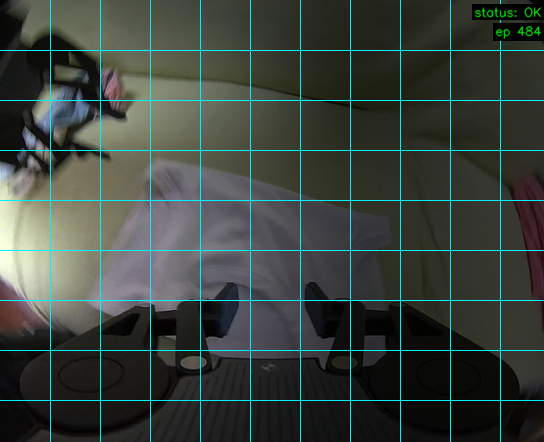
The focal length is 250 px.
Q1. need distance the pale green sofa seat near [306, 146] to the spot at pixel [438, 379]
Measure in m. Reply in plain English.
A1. Approximately 0.405 m.

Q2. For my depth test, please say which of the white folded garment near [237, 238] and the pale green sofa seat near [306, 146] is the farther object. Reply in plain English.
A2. The pale green sofa seat is the more distant one.

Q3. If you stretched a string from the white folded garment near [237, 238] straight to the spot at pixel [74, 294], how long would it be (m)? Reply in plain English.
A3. 0.215 m or so.

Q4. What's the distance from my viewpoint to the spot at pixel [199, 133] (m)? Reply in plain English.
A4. About 0.386 m.

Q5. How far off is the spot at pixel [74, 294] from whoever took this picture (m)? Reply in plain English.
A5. 0.228 m, roughly.

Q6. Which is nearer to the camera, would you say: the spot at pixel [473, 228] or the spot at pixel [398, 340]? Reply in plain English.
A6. The spot at pixel [398, 340], I think.

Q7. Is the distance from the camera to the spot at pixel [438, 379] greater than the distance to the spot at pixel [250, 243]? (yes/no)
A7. no

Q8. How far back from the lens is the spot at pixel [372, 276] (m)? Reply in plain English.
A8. I'd estimate 0.286 m.

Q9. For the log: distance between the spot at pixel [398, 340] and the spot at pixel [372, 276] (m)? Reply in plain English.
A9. Straight line: 0.241 m.

